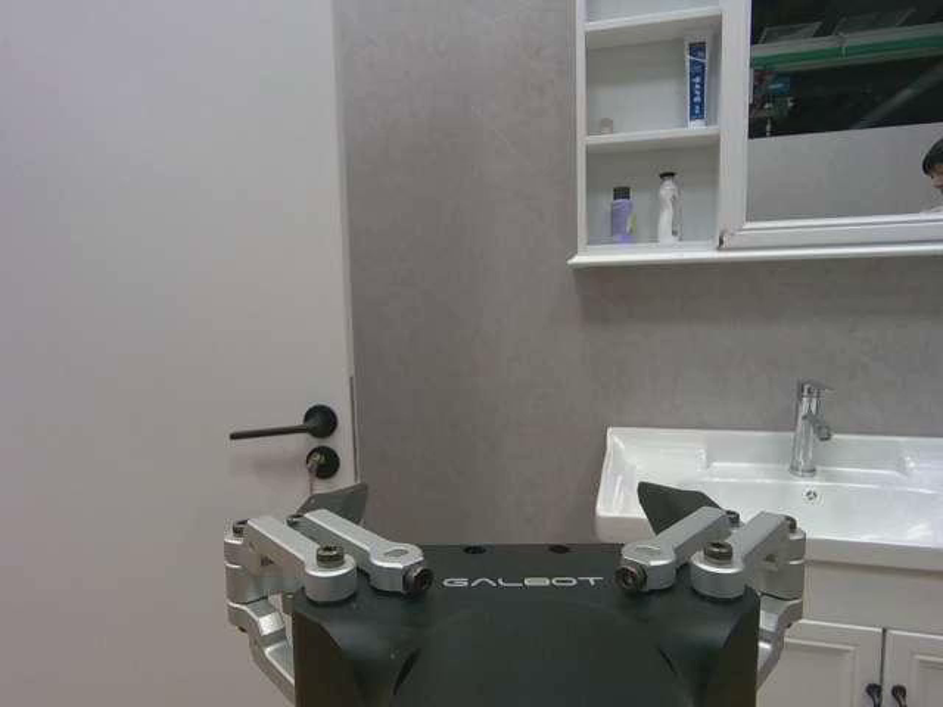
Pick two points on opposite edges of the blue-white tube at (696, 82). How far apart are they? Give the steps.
True size ≈ 14.8 cm
Edge pixels: (696, 34), (696, 125)
Apparent size = 125 - 34 = 91 px
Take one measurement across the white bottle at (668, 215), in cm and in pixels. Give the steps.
True size ≈ 12.1 cm
Edge pixels: (668, 173), (668, 242)
Apparent size = 242 - 173 = 69 px
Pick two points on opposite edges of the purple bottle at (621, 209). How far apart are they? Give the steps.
True size ≈ 9.7 cm
Edge pixels: (621, 186), (621, 242)
Apparent size = 242 - 186 = 56 px
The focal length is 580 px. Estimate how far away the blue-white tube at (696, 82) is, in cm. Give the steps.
Distance from the camera = focal length × true size / apparent size = 580 × 14.8 / 91 = 94.3 cm
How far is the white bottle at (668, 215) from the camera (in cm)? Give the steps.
Distance from the camera = focal length × true size / apparent size = 580 × 12.1 / 69 = 101.7 cm
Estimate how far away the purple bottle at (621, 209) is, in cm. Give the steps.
Distance from the camera = focal length × true size / apparent size = 580 × 9.7 / 56 = 100.5 cm
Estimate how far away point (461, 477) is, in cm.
128.1
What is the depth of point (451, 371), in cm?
122.1
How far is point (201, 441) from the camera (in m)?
0.757
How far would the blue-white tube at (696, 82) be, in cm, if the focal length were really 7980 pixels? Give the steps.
Distance from the camera = focal length × true size / apparent size = 7980 × 14.8 / 91 = 1297.8 cm
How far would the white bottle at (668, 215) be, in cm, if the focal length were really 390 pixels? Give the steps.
Distance from the camera = focal length × true size / apparent size = 390 × 12.1 / 69 = 68.4 cm
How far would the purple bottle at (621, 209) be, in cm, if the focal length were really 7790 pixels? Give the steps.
Distance from the camera = focal length × true size / apparent size = 7790 × 9.7 / 56 = 1349.3 cm
